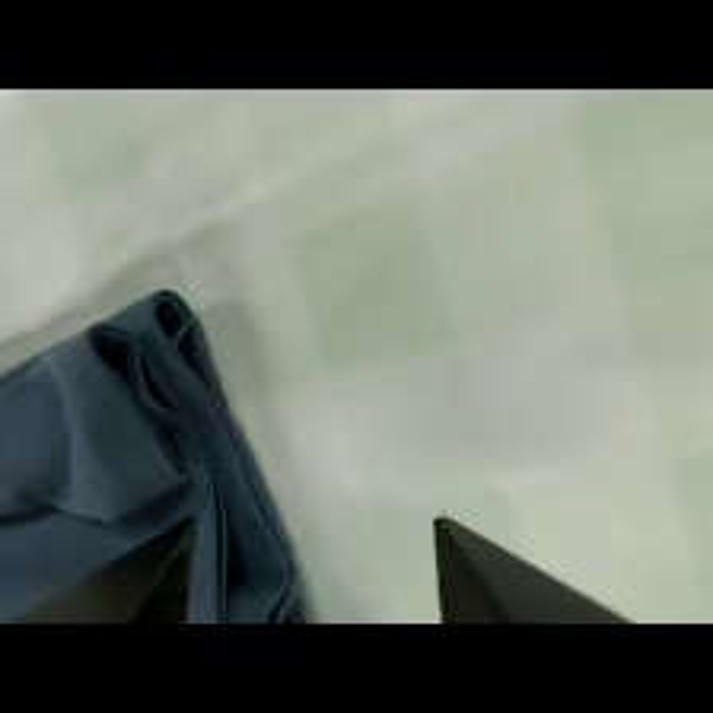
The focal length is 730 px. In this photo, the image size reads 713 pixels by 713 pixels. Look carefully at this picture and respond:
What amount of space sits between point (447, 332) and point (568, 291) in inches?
1.23

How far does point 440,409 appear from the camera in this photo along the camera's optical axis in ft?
0.634

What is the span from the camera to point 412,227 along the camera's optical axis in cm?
18.8

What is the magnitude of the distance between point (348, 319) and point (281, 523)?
0.227 feet

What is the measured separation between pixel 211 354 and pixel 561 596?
0.129 metres

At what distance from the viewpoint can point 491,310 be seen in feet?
0.595

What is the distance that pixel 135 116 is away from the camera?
0.739ft

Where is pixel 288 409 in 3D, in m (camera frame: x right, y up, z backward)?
(-0.006, -0.004, -0.219)

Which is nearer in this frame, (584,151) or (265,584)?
(584,151)

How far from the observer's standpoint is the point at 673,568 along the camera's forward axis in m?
0.169

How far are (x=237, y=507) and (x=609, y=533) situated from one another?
0.357 feet

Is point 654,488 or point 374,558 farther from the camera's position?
point 374,558

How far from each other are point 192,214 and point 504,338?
10.2 centimetres

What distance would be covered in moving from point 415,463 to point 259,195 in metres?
0.088

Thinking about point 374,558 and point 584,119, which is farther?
point 374,558

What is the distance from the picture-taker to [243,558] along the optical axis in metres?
0.231

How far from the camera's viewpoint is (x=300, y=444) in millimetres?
218

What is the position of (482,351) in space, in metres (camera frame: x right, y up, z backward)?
(0.044, 0.012, -0.185)

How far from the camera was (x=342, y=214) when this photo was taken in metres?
0.198

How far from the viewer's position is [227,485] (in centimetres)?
22.8

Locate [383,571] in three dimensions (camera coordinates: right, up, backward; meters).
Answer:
(0.021, -0.051, -0.212)
